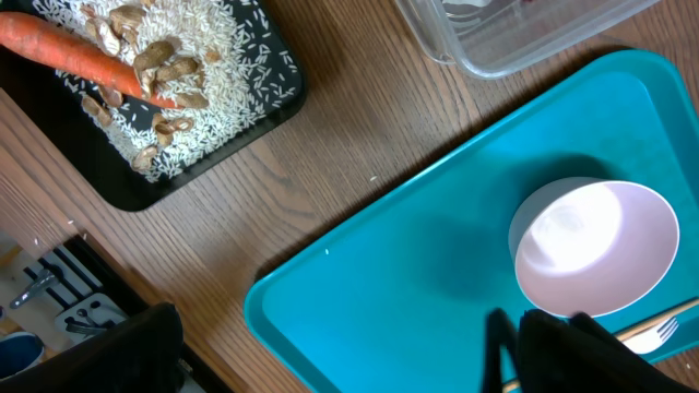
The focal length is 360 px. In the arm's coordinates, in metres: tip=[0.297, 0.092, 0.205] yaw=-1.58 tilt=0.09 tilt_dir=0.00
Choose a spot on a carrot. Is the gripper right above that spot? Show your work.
Carrot: pixel (45, 44)
Spot straight below the gripper: (351, 146)
Gap right in the picture ≈ -0.216 m
Gap up in the picture ≈ 0.077 m
Picture right, in the arm's axes = (cos(yaw), sin(yaw)) = (cos(-1.58), sin(-1.58)) = (-0.009, -1.000)
Picture up, in the arm's axes = (-sin(yaw), cos(yaw)) = (1.000, -0.009)
Move = gap right × picture right + gap up × picture up = -0.216 × (-0.009, -1.000) + 0.077 × (1.000, -0.009) = (0.079, 0.215) m
Goal = tip + move = (0.297, 0.092) + (0.079, 0.215) = (0.376, 0.307) m
Length of the move = √(0.079² + 0.215²) = 0.229 m
Lined up (within 0.02 m)? 0.229 ≥ 0.02, so no
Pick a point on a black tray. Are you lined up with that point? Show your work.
Black tray: pixel (30, 82)
Spot straight below the gripper: (351, 146)
Gap right in the picture ≈ -0.249 m
Gap up in the picture ≈ 0.051 m
Picture right, in the arm's axes = (cos(yaw), sin(yaw)) = (cos(-1.58), sin(-1.58)) = (-0.009, -1.000)
Picture up, in the arm's axes = (-sin(yaw), cos(yaw)) = (1.000, -0.009)
Move = gap right × picture right + gap up × picture up = -0.249 × (-0.009, -1.000) + 0.051 × (1.000, -0.009) = (0.053, 0.249) m
Goal = tip + move = (0.297, 0.092) + (0.053, 0.249) = (0.350, 0.341) m
Length of the move = √(0.053² + 0.249²) = 0.255 m
Lined up (within 0.02 m)? 0.255 ≥ 0.02, so no
